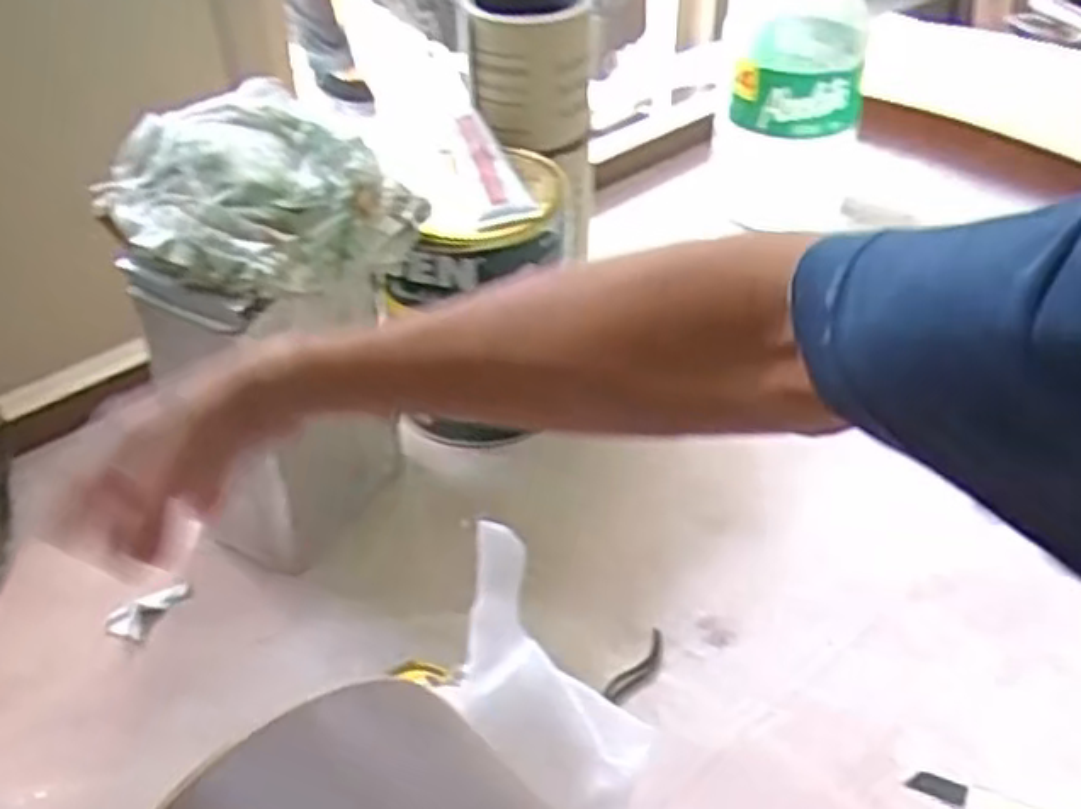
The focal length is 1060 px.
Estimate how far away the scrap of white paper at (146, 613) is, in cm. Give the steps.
Opposite edges: (106, 633), (192, 588)
Real size ≈ 7.3 cm
Apparent size = √((192 − 106)² + (633 − 588)²) = 97 px
Depth = focal length × real size ÷ apparent size = 1060 × 7.3 ÷ 97 = 79.8 cm
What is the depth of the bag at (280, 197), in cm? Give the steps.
Opposite edges: (131, 129), (382, 272)
Real size ≈ 19.7 cm
Apparent size = √((382 − 131)² + (272 − 129)²) = 289 px
Depth = focal length × real size ÷ apparent size = 1060 × 19.7 ÷ 289 = 72.3 cm
